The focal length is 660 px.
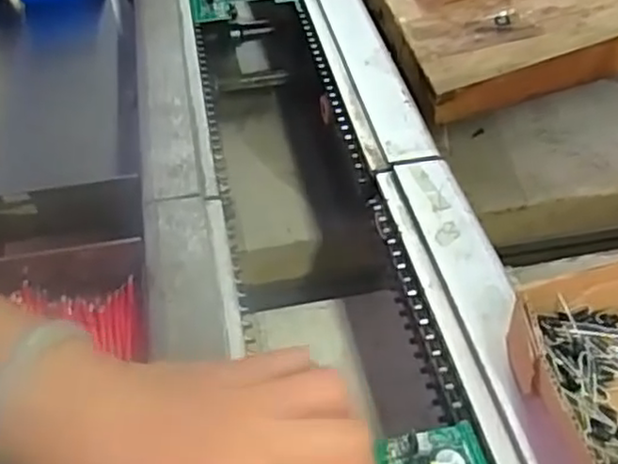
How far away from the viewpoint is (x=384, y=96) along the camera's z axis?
482mm

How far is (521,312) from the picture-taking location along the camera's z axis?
338 millimetres

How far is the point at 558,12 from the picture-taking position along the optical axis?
22.38 inches

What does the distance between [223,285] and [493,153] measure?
0.32 metres

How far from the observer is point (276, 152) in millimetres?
611

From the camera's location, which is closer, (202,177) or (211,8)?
(202,177)

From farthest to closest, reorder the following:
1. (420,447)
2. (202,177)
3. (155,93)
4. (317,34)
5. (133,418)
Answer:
(317,34) > (155,93) > (202,177) > (420,447) > (133,418)

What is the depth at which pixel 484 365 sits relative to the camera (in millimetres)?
350

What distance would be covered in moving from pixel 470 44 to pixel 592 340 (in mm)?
302

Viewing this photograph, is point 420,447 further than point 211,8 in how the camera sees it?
No

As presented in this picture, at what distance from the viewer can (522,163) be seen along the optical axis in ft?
1.95

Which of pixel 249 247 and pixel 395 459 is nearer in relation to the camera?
pixel 395 459

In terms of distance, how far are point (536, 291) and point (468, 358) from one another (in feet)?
0.16

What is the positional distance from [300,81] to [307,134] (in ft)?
0.17

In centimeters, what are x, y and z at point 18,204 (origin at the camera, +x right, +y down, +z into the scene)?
(-20.0, -1.9, 44.4)

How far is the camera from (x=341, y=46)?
1.729 ft

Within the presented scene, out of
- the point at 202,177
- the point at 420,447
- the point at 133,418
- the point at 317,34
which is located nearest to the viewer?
the point at 133,418

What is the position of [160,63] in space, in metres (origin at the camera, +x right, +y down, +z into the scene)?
(-0.119, -0.135, 0.512)

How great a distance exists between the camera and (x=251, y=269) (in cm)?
54.6

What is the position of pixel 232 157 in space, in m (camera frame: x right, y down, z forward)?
(-0.072, -0.070, 0.612)

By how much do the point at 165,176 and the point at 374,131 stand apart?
0.15 metres

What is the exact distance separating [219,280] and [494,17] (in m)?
0.36

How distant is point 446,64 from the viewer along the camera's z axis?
0.55 meters
